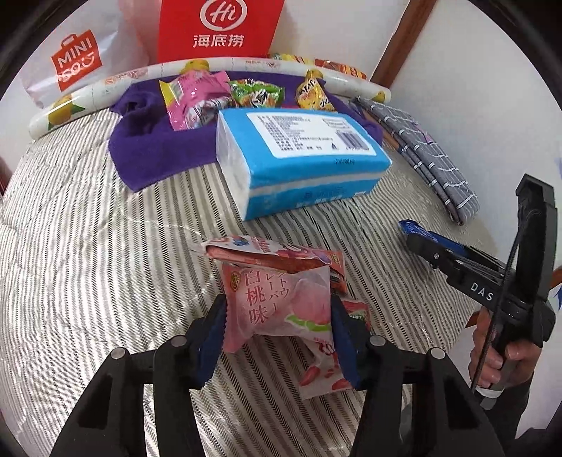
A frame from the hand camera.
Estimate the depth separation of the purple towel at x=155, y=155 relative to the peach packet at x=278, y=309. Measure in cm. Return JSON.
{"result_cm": 4.8}
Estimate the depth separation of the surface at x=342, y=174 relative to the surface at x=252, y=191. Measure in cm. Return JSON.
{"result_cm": 3.2}
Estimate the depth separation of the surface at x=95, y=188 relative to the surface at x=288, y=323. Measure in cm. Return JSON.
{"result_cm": 4.7}
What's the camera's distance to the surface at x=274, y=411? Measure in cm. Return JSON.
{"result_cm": 11.0}
